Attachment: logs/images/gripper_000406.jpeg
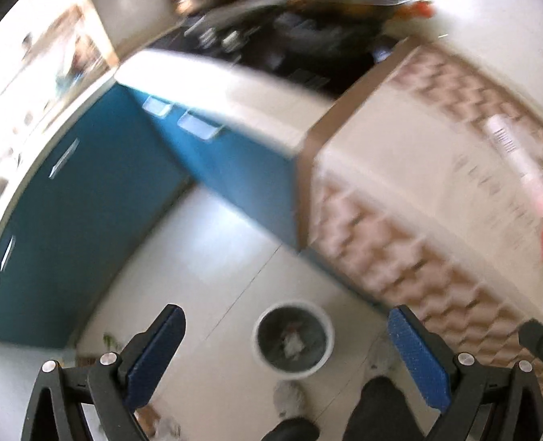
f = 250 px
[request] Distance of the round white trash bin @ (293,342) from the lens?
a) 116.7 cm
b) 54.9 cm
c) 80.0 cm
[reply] c)
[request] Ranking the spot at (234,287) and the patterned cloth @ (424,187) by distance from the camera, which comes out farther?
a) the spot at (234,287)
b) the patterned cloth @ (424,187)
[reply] a)
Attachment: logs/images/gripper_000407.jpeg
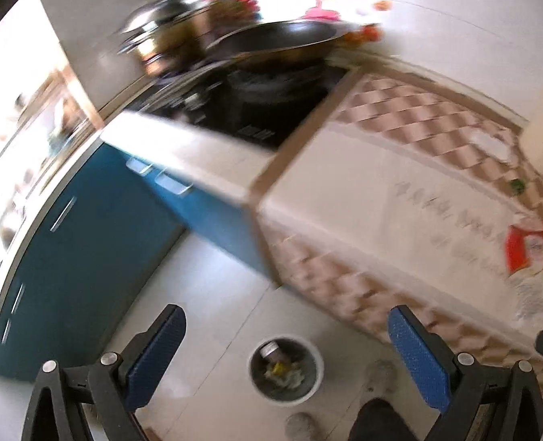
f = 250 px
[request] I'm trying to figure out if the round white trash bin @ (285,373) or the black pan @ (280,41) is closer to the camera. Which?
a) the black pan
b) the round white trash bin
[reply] a)
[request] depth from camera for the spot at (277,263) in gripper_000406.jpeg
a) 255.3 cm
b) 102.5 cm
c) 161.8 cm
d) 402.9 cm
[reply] b)
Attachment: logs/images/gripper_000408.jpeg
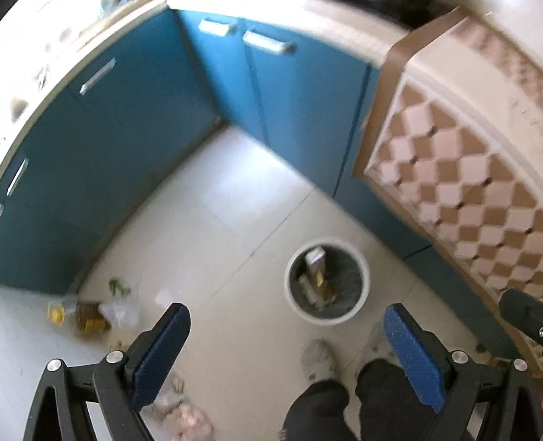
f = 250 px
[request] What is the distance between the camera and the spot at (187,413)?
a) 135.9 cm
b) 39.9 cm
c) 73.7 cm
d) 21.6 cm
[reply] c)
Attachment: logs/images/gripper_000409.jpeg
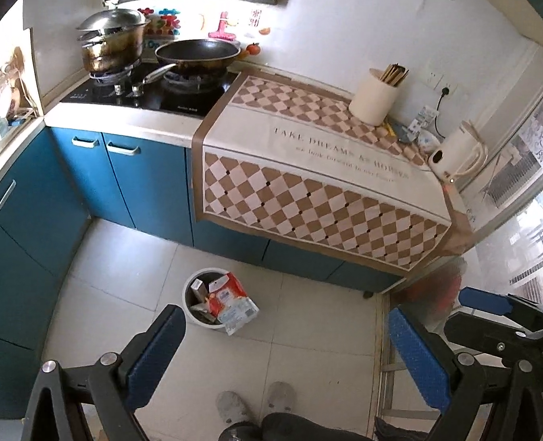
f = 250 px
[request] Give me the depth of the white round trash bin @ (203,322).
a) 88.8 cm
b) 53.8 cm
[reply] a)
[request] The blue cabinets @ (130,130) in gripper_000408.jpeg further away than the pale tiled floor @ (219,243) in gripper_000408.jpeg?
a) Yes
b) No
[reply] b)
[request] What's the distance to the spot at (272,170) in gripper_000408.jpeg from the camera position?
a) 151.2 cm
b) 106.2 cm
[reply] b)
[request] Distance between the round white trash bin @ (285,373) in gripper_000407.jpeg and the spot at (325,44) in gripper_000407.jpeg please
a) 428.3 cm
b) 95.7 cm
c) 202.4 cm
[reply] b)
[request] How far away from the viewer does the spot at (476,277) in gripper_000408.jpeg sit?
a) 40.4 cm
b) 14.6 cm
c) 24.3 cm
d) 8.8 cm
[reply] a)
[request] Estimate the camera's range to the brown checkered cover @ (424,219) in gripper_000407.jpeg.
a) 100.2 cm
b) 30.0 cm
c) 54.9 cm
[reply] b)
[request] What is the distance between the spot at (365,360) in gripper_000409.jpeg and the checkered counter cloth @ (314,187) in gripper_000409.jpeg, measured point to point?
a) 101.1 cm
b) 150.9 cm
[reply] a)
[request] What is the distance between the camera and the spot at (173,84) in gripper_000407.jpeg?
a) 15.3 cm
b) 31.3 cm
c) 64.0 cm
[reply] c)
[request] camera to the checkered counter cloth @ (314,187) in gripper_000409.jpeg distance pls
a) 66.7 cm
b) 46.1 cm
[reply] a)
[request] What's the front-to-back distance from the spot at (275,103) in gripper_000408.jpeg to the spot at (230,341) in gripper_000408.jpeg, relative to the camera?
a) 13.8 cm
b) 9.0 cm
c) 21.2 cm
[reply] c)
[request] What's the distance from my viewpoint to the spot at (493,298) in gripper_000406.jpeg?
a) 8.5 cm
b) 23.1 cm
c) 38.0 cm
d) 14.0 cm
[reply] b)
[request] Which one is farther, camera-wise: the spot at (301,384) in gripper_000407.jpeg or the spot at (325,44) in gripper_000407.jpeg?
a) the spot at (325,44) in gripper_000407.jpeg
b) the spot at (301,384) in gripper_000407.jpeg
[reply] b)
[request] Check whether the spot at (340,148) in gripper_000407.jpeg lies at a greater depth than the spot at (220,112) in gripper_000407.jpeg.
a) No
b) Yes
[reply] a)
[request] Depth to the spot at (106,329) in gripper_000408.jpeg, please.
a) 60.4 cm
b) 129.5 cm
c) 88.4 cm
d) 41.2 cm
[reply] c)
